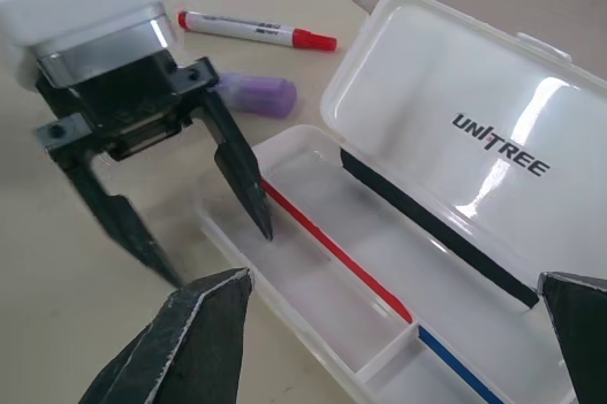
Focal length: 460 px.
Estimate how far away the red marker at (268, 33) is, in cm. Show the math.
True size ≈ 12.7 cm
Edge pixels: (178, 19), (336, 44)
Apparent size = √((336 − 178)² + (44 − 19)²) = 160 px
Distance = focal length × true size ÷ apparent size = 460 × 12.7 ÷ 160 = 36.5 cm
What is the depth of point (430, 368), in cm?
19.2
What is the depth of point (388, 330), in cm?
20.2
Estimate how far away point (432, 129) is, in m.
0.238
